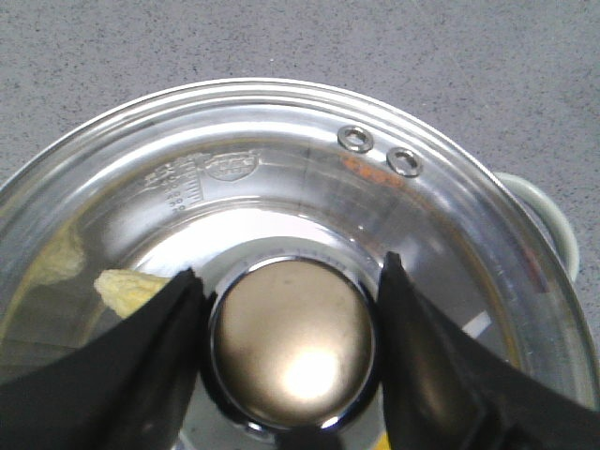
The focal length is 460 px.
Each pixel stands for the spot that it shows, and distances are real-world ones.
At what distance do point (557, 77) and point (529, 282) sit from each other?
1.026ft

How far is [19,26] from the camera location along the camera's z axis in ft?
1.255

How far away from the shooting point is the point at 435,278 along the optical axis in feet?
0.744

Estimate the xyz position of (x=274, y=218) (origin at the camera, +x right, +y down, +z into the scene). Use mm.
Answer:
(-15, 9, 267)

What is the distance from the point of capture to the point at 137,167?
0.208 m

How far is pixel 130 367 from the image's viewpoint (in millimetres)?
74

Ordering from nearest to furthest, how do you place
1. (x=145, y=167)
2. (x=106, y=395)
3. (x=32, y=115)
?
1. (x=106, y=395)
2. (x=145, y=167)
3. (x=32, y=115)

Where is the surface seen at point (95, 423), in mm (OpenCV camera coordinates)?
(-27, 29, 62)

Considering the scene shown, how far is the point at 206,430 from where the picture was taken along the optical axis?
0.105 meters

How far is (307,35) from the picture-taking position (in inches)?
16.39

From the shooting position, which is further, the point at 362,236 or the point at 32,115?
the point at 32,115

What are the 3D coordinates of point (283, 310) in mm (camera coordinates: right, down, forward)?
(-4, 25, 108)

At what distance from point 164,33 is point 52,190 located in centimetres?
25.1

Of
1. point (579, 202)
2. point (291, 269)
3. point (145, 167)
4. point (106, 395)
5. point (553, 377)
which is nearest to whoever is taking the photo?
point (106, 395)

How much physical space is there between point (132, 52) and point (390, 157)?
0.271 meters

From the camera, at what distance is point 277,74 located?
1.295 ft

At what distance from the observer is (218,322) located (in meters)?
0.107

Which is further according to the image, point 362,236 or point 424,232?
point 362,236

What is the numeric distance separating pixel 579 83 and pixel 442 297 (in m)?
0.319

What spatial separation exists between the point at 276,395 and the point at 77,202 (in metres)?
0.140

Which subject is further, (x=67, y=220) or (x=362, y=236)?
(x=362, y=236)

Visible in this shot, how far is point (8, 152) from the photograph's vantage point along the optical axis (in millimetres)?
335

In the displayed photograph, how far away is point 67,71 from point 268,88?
0.238 metres
